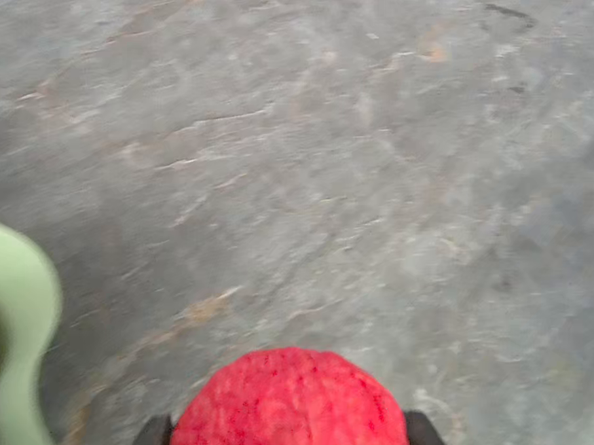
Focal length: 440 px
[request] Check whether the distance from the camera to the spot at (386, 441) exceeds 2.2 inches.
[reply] Yes
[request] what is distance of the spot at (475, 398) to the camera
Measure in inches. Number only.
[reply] 9.9
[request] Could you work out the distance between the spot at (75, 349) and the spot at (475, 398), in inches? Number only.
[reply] 8.4
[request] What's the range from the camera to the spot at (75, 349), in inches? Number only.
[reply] 8.8
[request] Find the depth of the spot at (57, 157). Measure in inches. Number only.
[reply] 9.9
